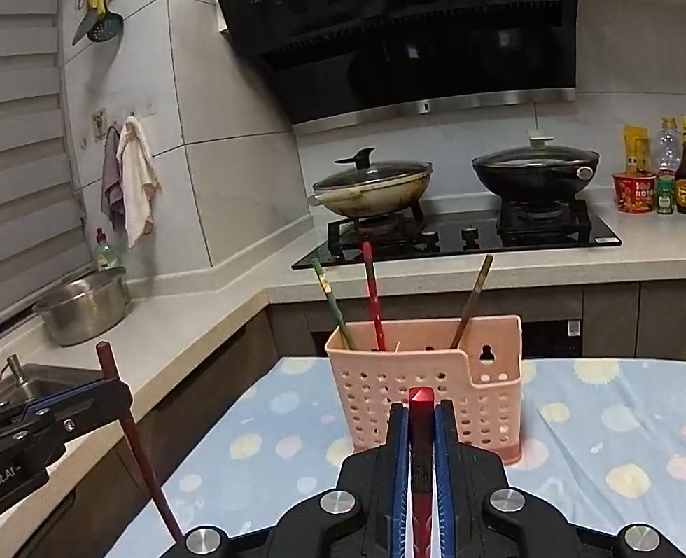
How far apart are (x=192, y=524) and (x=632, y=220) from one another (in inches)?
44.52

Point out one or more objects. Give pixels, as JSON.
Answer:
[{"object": "maroon stick", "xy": [136, 449]}, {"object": "bright red chopstick", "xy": [423, 540]}]

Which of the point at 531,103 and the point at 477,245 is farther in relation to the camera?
the point at 531,103

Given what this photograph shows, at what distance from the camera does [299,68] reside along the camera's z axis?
3.927 feet

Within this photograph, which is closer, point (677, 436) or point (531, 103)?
point (677, 436)

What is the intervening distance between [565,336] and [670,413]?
1.377ft

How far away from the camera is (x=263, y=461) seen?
48.7 centimetres

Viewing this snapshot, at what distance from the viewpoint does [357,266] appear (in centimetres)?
98.2

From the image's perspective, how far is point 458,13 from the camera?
0.926 meters

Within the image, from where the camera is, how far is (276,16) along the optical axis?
98.5cm

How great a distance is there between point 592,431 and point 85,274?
123.2cm

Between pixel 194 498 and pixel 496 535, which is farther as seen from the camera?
pixel 194 498

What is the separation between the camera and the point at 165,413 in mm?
669

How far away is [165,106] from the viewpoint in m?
0.927

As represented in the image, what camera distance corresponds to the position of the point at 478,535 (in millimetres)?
61

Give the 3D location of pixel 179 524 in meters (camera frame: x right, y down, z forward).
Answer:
(-0.195, 0.263, 0.405)

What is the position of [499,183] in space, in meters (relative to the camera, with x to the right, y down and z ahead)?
(0.365, -0.232, 0.972)

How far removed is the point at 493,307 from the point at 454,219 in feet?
1.465
